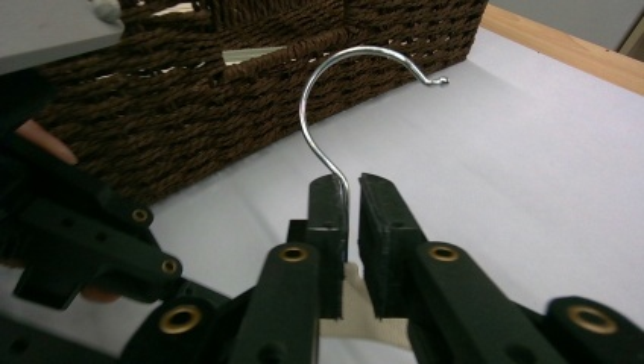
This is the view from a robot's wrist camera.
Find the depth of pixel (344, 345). 156 mm
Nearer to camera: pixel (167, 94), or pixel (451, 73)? Pixel (167, 94)
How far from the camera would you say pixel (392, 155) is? 233 mm
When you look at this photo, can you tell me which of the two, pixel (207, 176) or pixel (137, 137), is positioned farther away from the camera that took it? Pixel (207, 176)
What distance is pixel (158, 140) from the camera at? 182 mm
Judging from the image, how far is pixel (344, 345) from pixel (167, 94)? 152 mm
